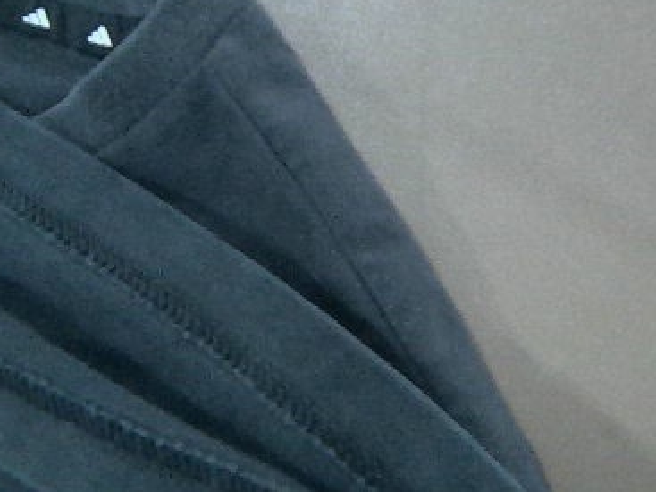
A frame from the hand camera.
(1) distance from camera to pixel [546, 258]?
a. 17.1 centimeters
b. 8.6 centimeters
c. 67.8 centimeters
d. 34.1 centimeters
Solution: a. 17.1 centimeters
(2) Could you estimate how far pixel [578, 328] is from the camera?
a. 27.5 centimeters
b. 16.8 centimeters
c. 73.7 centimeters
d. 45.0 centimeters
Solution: b. 16.8 centimeters
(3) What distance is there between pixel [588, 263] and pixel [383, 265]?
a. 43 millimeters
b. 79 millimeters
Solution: a. 43 millimeters
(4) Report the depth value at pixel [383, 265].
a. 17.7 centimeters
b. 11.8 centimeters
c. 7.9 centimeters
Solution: a. 17.7 centimeters
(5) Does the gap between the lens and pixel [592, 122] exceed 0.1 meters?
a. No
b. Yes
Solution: b. Yes
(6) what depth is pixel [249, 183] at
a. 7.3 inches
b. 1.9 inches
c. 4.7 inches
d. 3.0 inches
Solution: a. 7.3 inches
